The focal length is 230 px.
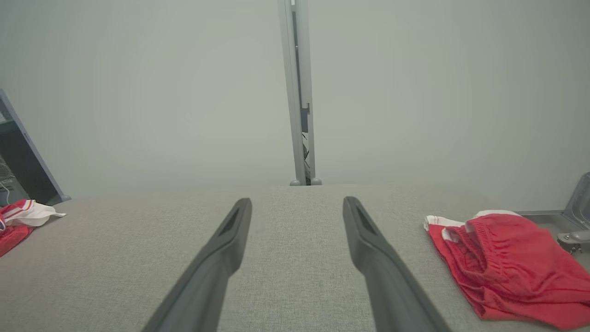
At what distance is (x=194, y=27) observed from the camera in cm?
61.8

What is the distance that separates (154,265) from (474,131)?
2.908 feet

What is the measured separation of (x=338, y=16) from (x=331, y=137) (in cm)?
32.4

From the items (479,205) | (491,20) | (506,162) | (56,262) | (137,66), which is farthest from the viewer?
(506,162)

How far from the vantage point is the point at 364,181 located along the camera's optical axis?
80.8 centimetres

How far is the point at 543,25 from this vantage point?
1.777ft

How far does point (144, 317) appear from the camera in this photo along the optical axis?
253 millimetres

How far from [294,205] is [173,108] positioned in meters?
0.562

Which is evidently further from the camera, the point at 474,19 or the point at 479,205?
the point at 474,19

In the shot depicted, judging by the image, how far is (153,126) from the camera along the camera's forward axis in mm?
755

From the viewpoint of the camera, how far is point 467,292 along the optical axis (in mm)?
241

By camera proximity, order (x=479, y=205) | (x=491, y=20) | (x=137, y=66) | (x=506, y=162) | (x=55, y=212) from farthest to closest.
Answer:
(x=506, y=162), (x=137, y=66), (x=491, y=20), (x=55, y=212), (x=479, y=205)

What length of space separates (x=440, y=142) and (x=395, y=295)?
0.803m

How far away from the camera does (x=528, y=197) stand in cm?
77.5

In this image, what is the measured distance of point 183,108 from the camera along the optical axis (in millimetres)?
724

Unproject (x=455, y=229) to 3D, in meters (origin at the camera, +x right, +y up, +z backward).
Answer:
(0.217, -0.061, -0.305)

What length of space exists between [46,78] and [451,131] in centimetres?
129.3

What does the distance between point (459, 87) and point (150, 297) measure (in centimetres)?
85.0

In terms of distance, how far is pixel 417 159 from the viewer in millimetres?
750

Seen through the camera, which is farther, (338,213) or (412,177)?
(412,177)

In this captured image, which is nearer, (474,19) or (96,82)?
(474,19)

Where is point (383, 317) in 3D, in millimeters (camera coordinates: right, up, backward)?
(25, -38, -64)

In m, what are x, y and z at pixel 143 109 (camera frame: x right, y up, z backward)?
(-0.493, 0.241, -0.731)
